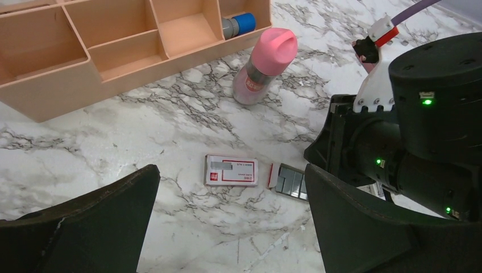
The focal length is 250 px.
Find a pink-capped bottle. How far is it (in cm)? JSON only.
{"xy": [275, 50], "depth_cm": 24.1}
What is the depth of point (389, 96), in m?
0.24
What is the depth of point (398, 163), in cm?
19.5
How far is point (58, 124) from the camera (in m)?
0.28
